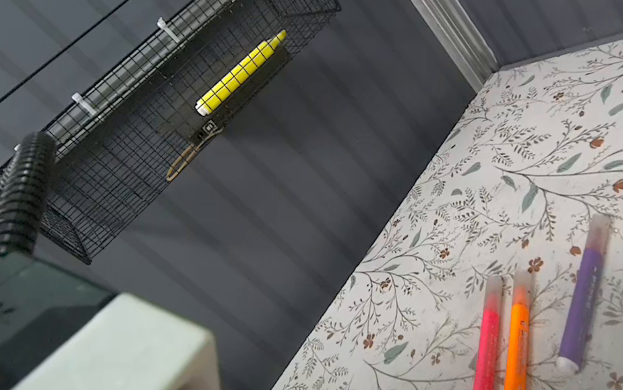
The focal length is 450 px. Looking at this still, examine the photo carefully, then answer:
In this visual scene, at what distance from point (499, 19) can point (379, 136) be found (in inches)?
10.63

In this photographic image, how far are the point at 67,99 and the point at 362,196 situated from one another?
15.46 inches

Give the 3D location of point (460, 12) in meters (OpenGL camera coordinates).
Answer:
(0.259, 0.294, -0.732)

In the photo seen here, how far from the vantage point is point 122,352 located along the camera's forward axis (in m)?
0.083

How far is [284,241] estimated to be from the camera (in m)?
0.667

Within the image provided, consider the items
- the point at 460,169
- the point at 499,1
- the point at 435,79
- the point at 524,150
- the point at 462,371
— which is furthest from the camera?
the point at 435,79

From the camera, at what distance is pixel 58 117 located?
554 millimetres

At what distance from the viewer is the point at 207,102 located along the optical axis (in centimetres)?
47.5

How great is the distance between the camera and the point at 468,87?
78.2cm

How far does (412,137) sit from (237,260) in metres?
0.329

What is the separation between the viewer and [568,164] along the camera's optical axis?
44.4cm

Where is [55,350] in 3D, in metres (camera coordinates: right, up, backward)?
(-0.039, -0.022, -0.081)

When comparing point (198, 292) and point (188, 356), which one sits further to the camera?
point (198, 292)

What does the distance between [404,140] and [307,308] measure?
0.949 ft

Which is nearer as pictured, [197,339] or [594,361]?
[197,339]

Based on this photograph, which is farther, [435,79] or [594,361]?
[435,79]

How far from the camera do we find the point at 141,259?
1.994 feet

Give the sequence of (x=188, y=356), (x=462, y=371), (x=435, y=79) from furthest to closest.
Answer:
(x=435, y=79), (x=462, y=371), (x=188, y=356)

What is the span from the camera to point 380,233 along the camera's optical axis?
0.721 m

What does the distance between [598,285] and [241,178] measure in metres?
0.456

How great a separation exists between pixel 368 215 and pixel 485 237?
0.257 metres

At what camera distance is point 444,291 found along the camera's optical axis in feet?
1.540

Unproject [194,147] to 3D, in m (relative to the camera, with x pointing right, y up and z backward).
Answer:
(-0.112, 0.046, -0.486)
